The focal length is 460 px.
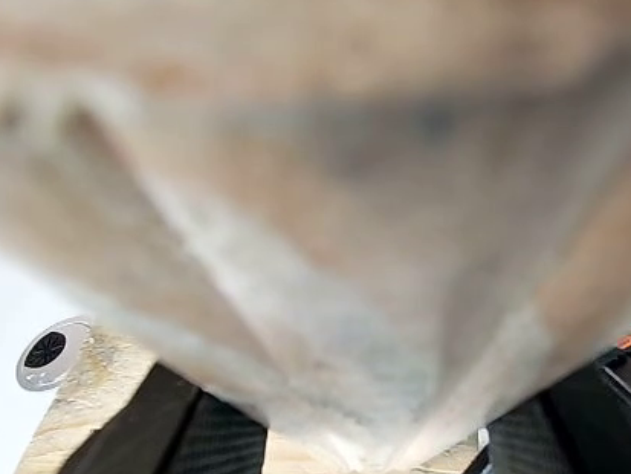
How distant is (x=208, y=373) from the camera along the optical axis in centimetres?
6.8

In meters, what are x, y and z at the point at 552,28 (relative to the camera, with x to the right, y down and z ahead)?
(0.023, -0.020, 0.046)

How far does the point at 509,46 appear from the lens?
0.152ft

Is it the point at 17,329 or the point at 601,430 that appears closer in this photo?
the point at 601,430

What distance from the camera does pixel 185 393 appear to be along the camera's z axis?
6.7 cm

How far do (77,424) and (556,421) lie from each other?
0.800 feet

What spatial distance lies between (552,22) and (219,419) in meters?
0.065

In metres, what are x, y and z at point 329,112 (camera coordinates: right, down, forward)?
(0.002, -0.012, 0.048)

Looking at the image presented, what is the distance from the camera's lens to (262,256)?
0.056 meters

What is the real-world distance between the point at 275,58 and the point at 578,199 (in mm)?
36

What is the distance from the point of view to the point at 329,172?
50 mm

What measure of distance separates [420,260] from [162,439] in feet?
0.134

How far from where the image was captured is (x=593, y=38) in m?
0.045

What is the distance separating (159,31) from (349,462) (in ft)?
0.235

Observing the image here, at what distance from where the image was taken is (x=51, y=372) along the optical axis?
275mm

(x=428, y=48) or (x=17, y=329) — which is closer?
(x=428, y=48)

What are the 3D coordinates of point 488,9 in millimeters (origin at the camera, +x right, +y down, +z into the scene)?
(18, -23, 49)

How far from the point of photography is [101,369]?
255mm

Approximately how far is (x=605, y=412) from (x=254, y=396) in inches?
1.99

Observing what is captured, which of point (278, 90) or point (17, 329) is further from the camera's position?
point (17, 329)

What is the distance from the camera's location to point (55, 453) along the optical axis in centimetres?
23.3
